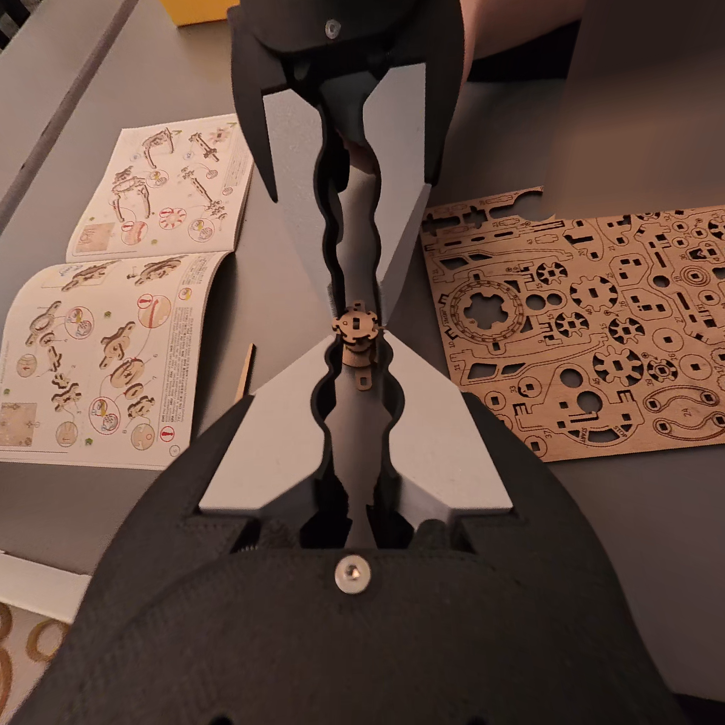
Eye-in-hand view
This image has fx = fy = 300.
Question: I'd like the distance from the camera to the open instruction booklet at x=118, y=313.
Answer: I'd say 19.2cm.

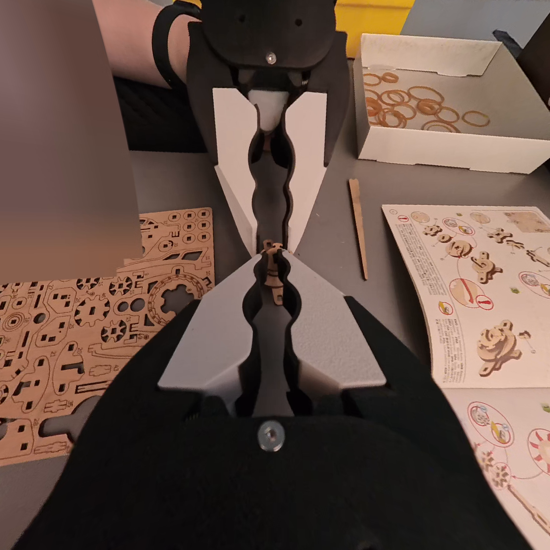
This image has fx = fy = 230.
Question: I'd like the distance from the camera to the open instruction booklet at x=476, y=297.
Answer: I'd say 15.3cm.

